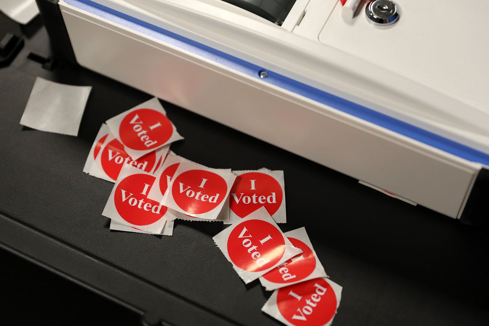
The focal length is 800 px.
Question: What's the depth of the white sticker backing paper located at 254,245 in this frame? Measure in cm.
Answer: 45.2 cm.

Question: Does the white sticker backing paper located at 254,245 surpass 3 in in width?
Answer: No.

